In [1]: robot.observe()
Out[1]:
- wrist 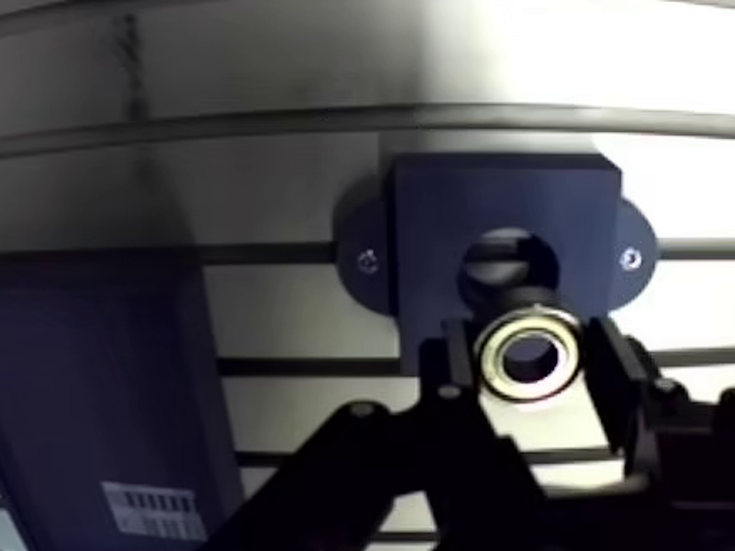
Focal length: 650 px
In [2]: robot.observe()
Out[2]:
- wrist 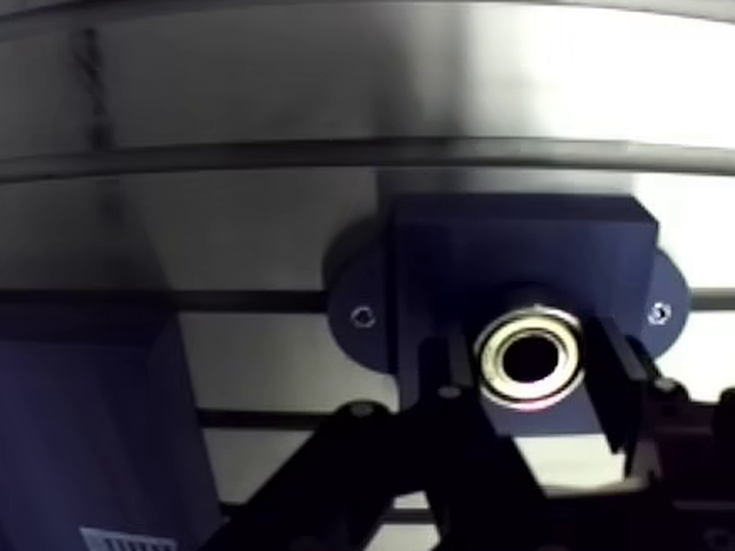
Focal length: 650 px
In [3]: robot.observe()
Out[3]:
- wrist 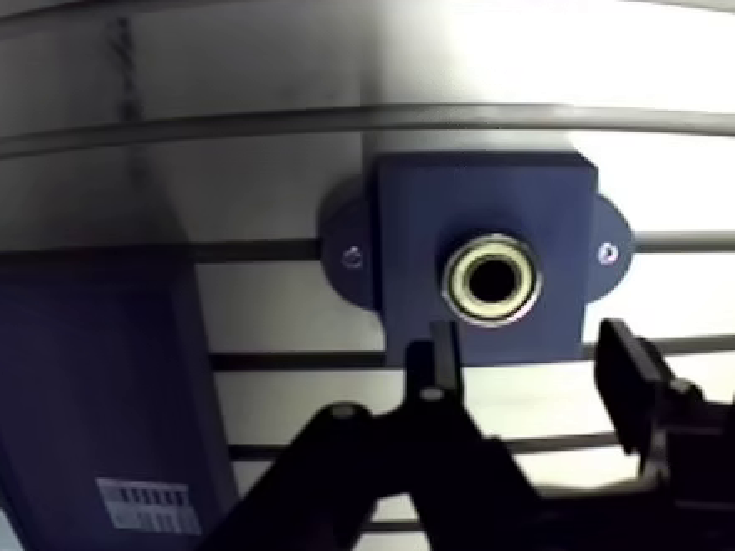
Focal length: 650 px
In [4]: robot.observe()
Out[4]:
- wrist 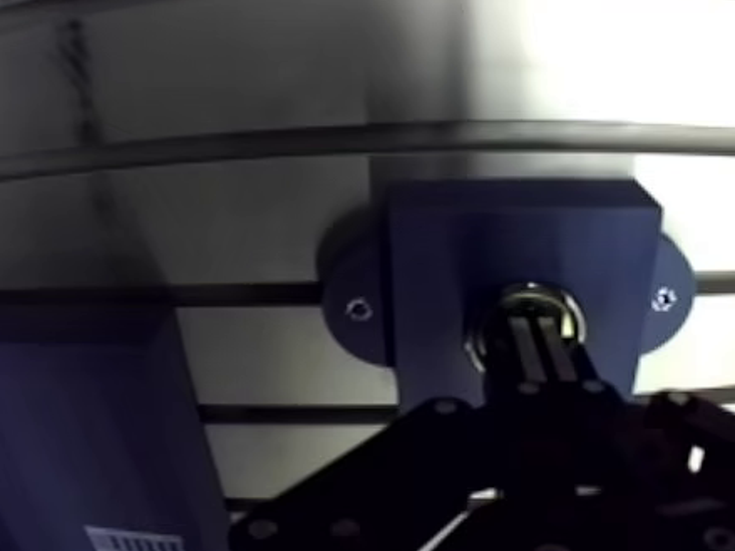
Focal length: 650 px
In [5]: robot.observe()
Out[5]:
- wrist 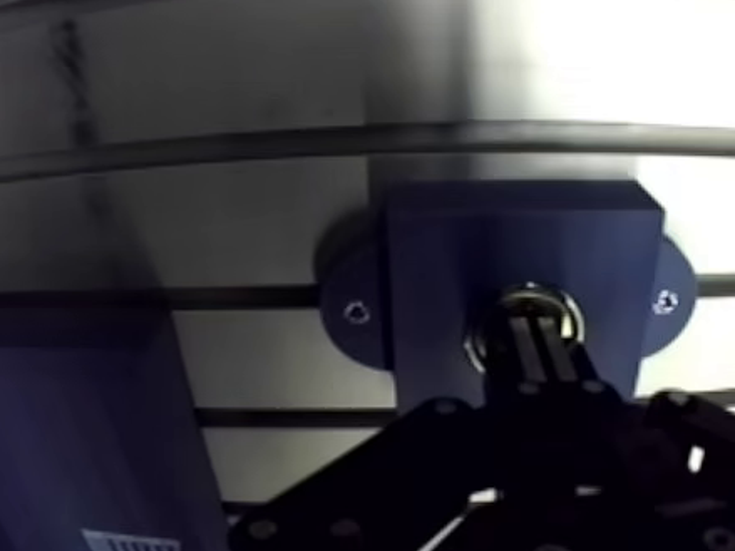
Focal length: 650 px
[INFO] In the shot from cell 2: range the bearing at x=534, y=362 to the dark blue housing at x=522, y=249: 1.3 inches
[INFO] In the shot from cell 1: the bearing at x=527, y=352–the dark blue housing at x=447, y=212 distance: 2.1 inches
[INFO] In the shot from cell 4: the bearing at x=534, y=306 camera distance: 6.7 inches
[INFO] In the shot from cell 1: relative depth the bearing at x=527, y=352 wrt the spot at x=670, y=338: -2.6 inches
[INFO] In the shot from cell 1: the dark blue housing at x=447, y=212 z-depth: 8.0 inches
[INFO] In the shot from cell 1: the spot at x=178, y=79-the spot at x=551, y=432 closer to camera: the spot at x=178, y=79
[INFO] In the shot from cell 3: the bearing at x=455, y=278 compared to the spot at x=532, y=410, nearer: the bearing at x=455, y=278
